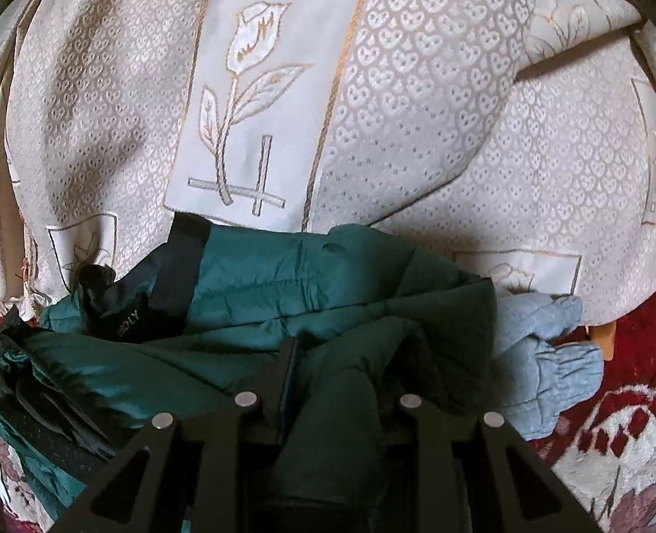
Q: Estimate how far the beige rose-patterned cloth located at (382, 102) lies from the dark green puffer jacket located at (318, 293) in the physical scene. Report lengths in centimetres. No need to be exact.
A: roughly 11 centimetres
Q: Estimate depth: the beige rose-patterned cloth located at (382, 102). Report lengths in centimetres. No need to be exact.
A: roughly 12 centimetres
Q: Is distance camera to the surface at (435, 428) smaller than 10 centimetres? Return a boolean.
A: true
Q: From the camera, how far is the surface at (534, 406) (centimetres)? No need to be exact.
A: roughly 11 centimetres
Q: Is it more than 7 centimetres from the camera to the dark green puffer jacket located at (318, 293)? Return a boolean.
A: true
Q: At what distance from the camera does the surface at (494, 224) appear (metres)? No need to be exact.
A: roughly 0.17 metres
